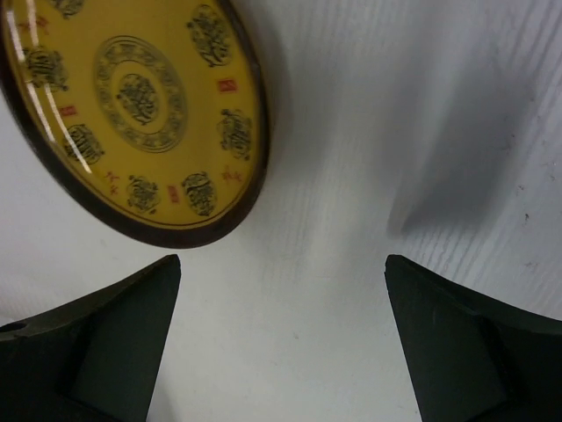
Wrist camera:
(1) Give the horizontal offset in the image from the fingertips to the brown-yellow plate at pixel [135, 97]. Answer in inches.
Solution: Left: 3 inches.
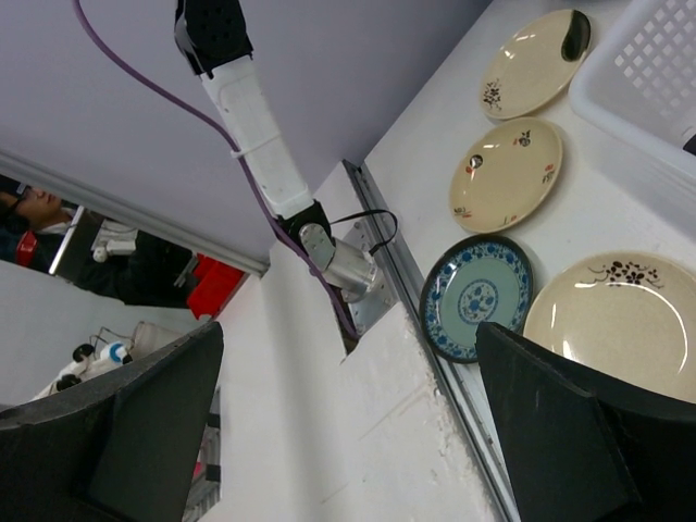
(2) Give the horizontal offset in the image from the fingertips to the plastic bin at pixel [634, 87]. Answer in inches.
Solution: Right: 10 inches.
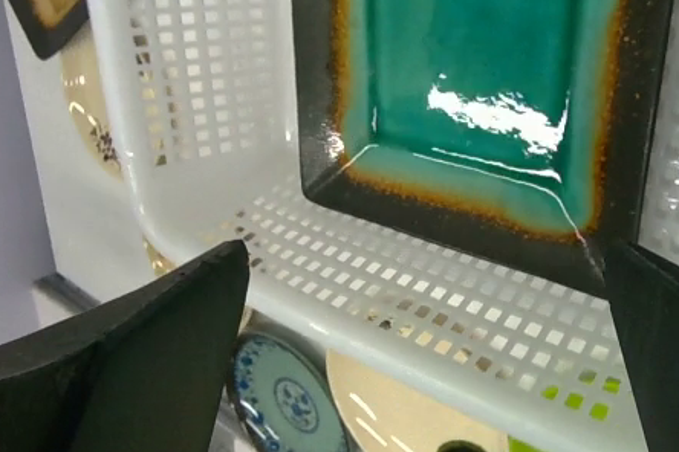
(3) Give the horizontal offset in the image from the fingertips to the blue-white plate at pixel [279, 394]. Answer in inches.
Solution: Left: 5 inches.
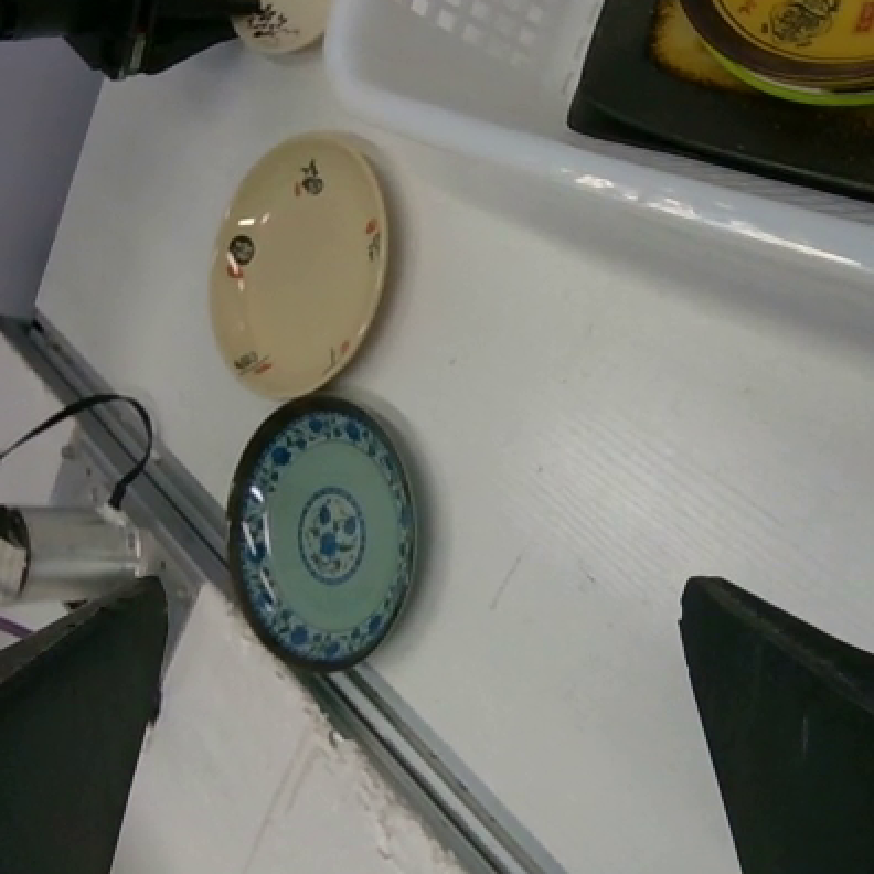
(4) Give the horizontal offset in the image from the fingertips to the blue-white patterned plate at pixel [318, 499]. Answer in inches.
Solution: Left: 2 inches.
